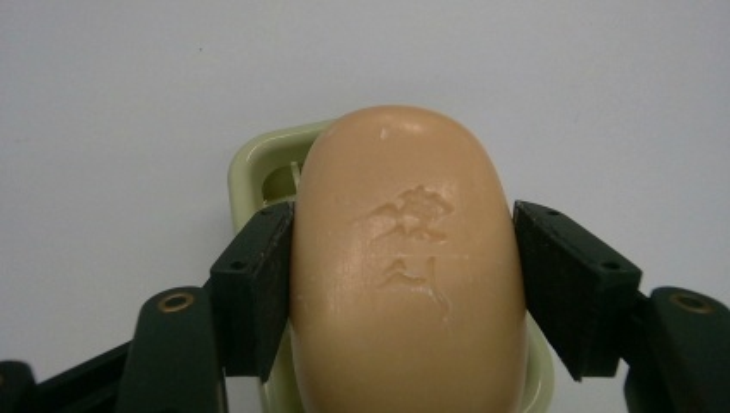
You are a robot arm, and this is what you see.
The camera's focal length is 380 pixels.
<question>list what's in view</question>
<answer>A peach soap bar, a pale green soap dish under it, and two dark gripper fingers, all against a plain light grey surface.</answer>
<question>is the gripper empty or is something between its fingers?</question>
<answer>something's between its fingers</answer>
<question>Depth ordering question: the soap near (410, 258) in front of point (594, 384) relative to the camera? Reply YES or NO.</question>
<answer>YES</answer>
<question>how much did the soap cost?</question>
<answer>Can't tell the soap's price from the photo.</answer>
